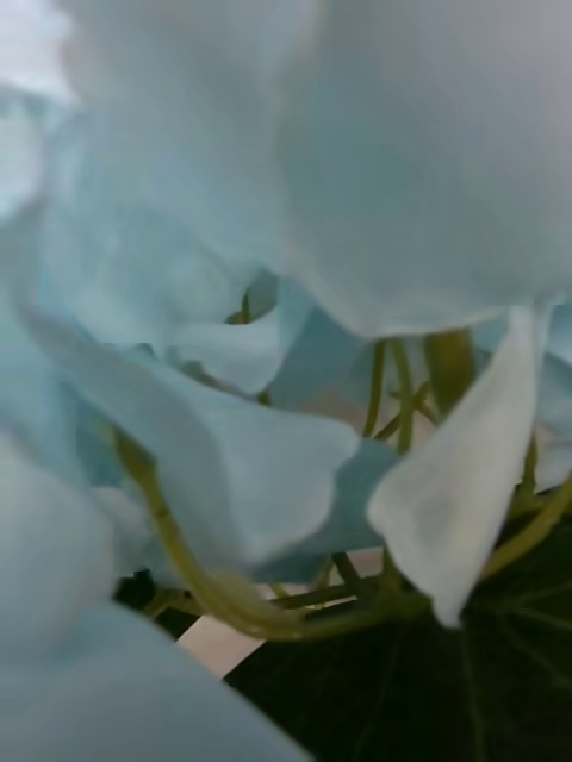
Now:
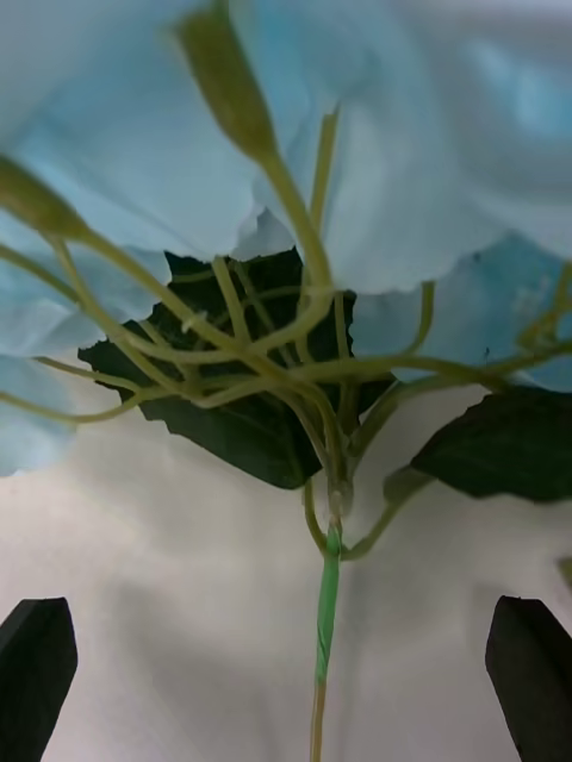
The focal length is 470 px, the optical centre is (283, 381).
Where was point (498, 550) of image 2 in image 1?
out of view
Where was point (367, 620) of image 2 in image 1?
out of view
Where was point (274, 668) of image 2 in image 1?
out of view
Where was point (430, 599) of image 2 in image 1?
out of view
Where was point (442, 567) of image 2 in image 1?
out of view
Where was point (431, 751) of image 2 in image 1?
out of view
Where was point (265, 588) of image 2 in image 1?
out of view
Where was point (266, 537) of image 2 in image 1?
out of view
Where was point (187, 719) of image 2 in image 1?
out of view
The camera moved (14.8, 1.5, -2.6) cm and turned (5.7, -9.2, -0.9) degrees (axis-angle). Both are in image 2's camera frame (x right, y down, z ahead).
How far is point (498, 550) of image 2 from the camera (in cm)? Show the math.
Match in image 1: out of view, so can't triangulate
Depth by eye ≈ 11.9 cm
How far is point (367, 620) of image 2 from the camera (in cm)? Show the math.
Match in image 1: out of view, so can't triangulate
Depth by eye ≈ 12.5 cm
